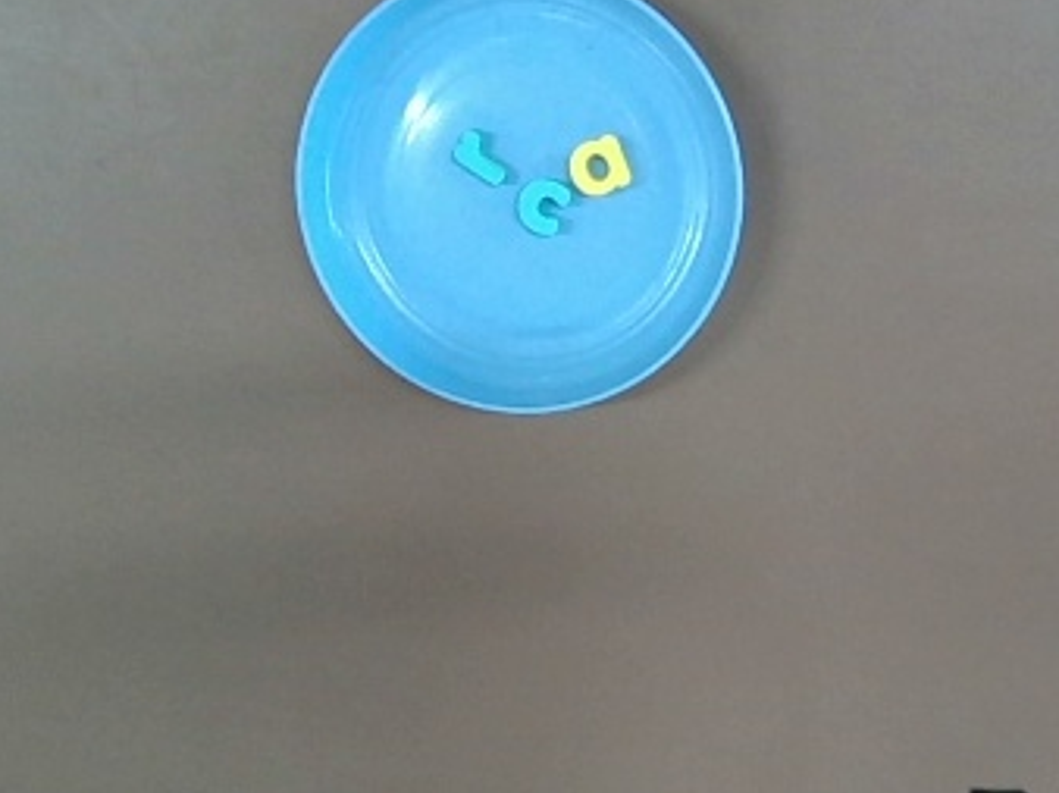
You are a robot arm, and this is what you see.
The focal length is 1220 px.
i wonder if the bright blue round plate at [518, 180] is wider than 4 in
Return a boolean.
true
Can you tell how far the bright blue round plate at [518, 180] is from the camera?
55.0 cm
